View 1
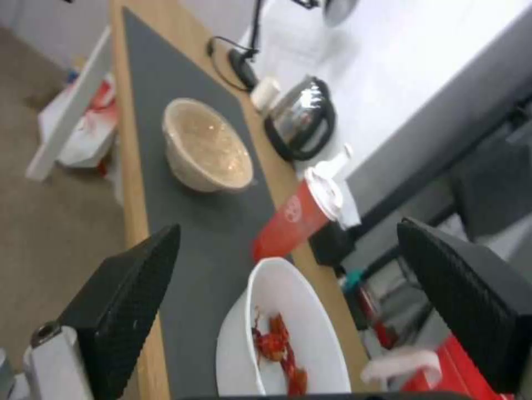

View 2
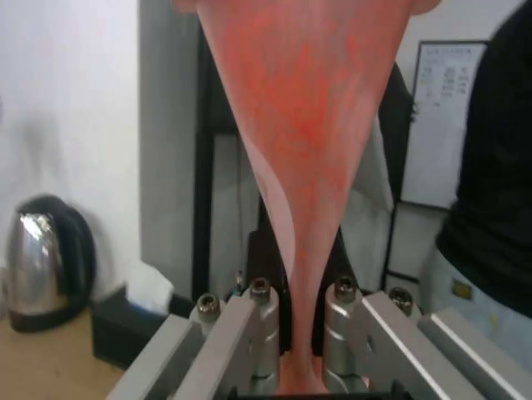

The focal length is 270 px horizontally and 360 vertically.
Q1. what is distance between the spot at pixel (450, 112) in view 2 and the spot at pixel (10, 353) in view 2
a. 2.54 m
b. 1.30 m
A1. a.

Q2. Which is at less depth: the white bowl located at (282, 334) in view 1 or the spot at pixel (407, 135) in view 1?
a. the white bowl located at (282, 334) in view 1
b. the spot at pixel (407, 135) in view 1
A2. a.

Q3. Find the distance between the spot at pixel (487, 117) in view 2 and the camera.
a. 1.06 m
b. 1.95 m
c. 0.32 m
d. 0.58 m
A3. d.

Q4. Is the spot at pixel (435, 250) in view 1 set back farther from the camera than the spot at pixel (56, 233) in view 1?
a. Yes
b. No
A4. b.

